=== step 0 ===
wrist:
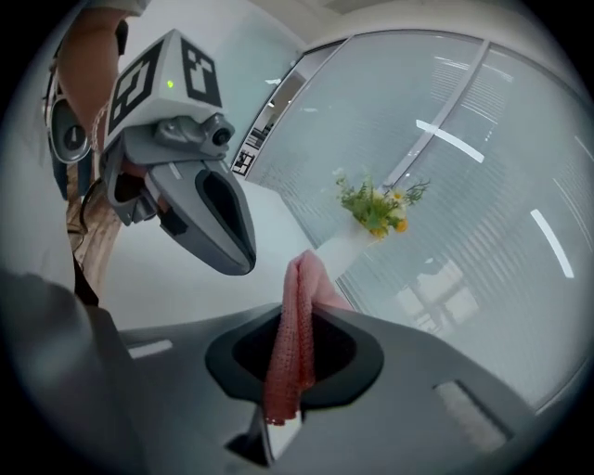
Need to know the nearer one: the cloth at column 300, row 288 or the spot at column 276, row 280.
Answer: The cloth at column 300, row 288, I think.
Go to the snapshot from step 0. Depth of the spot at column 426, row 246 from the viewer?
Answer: About 35 centimetres from the camera.
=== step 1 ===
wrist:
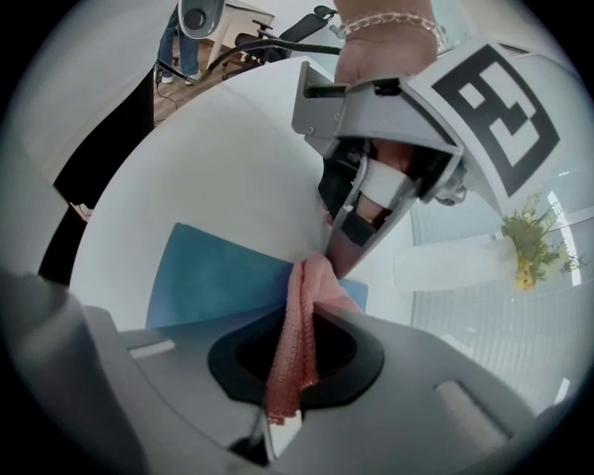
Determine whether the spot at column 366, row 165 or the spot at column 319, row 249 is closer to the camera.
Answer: The spot at column 366, row 165 is nearer the lens.
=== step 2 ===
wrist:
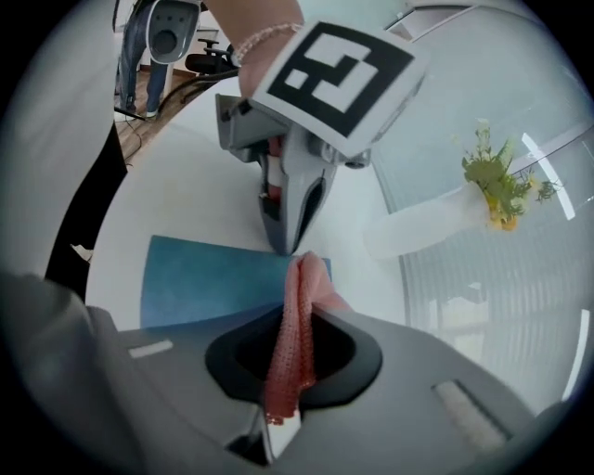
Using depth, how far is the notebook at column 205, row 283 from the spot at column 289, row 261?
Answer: 10 centimetres
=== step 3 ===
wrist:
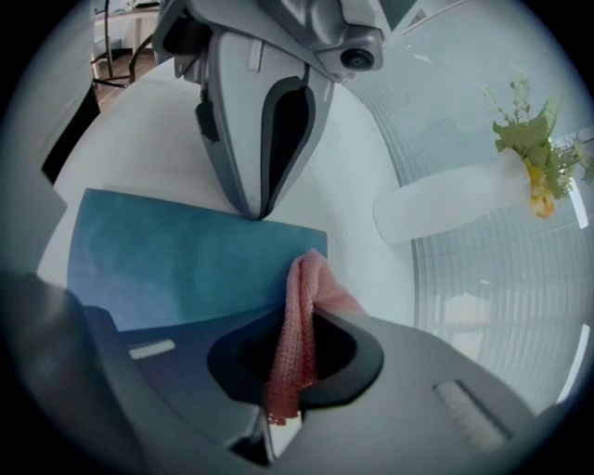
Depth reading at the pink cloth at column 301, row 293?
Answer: Its depth is about 11 centimetres.
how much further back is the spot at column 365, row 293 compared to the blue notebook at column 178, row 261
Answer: 11 centimetres behind.
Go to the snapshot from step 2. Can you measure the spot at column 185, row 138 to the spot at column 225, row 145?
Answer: It's about 11 centimetres.
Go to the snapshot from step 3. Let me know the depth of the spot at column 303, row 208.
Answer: 16 centimetres.
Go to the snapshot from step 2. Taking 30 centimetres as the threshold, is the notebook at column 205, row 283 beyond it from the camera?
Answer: No
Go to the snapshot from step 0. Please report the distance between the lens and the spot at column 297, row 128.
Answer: About 87 centimetres from the camera.
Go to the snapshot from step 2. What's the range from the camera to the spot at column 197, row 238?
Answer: 13 centimetres or so.
